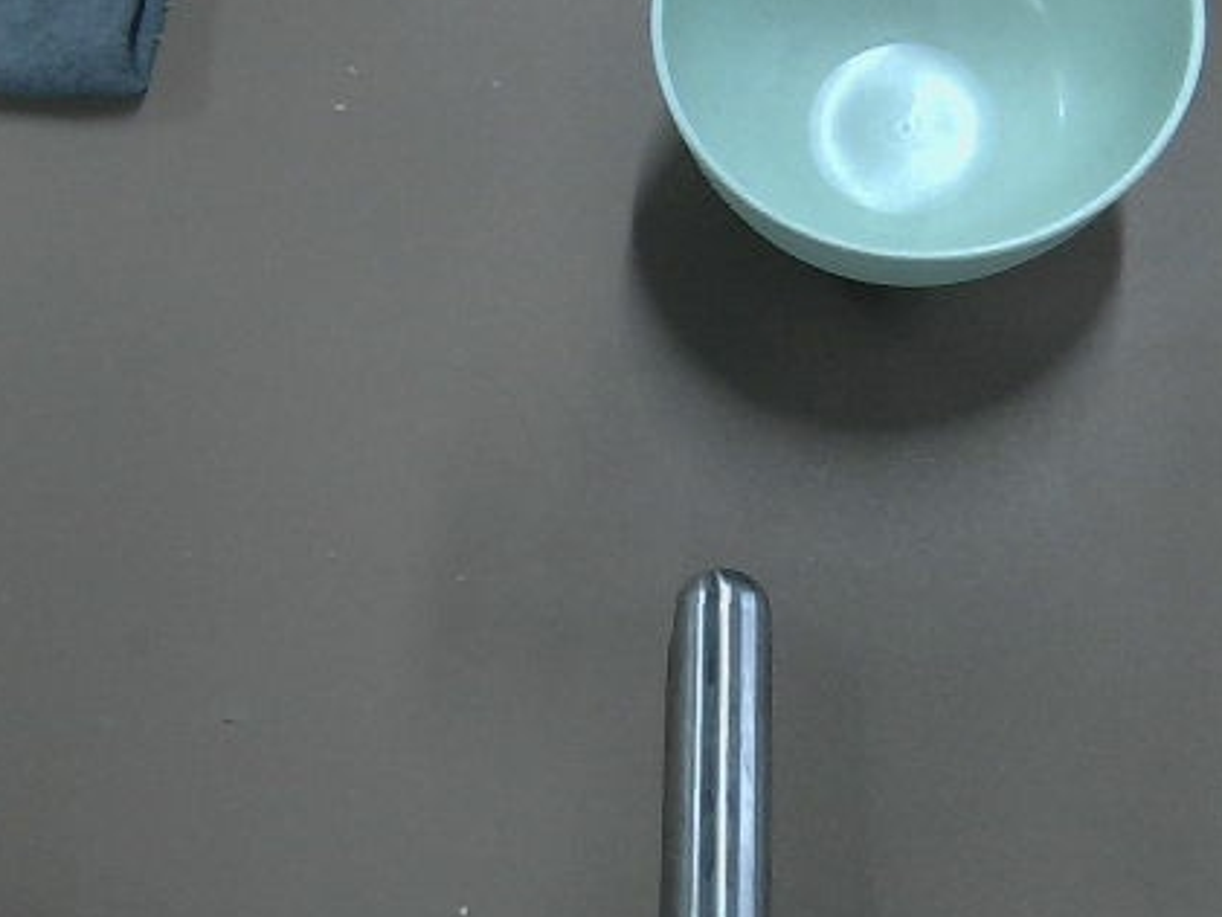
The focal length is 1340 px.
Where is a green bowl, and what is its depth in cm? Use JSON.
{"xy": [927, 42], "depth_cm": 37.9}
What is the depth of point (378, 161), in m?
0.393
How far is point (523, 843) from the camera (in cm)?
34.0
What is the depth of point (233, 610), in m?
0.361
